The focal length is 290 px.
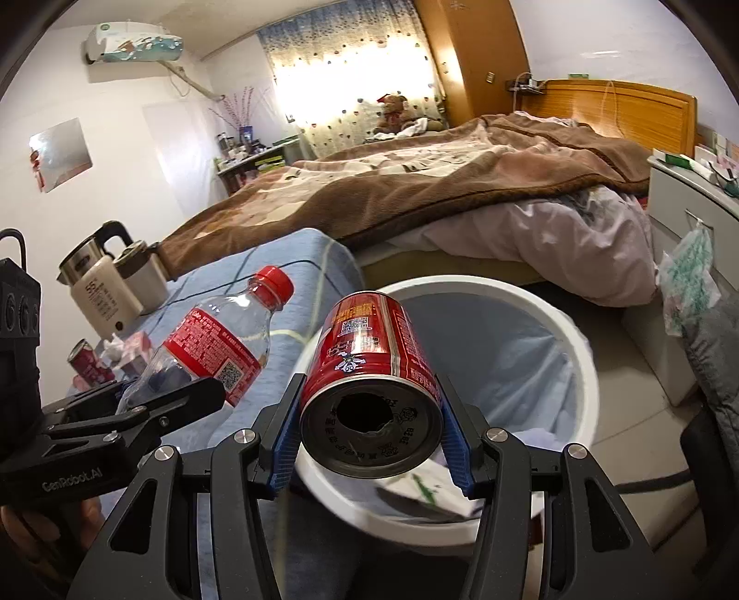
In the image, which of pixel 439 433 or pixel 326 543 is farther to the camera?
pixel 326 543

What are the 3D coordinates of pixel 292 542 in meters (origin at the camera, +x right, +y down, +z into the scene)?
(-0.052, 0.160, 0.144)

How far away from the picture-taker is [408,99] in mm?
2056

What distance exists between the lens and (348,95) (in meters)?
2.09

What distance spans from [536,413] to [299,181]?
55.63 inches

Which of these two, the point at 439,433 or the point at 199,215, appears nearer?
the point at 439,433

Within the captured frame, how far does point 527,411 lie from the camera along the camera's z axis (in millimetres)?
232

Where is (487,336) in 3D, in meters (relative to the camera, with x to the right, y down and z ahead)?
(0.124, 0.026, 0.274)

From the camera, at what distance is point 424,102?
2.04 metres

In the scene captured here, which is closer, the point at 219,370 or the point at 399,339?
the point at 399,339

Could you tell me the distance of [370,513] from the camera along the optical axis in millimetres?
133

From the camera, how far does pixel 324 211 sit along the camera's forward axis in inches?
25.06

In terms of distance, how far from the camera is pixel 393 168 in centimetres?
84.0

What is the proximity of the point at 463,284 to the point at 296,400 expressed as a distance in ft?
0.72

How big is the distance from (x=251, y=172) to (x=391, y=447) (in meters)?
2.79

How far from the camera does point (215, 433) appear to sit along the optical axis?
0.20m

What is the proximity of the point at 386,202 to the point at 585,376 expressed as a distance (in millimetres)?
540
